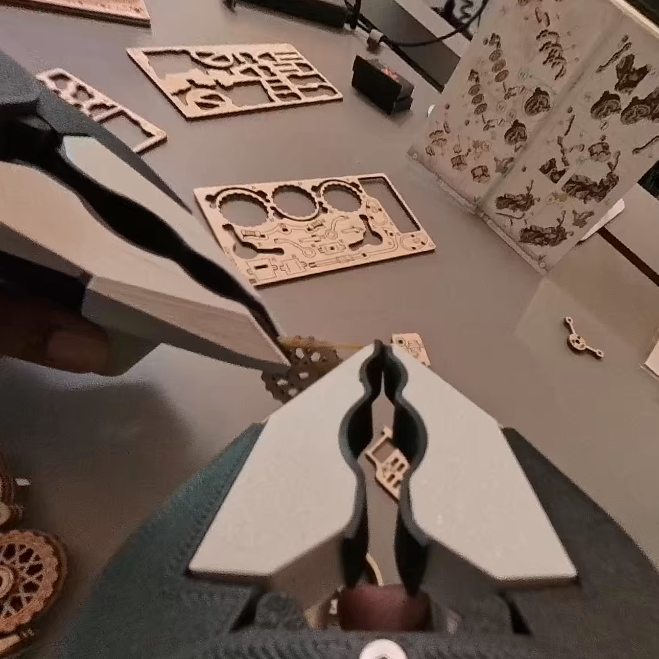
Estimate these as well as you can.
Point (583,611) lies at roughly 0.05 metres from the camera.
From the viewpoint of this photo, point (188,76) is 0.40 metres away.
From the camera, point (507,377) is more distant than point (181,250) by 0.13 metres.
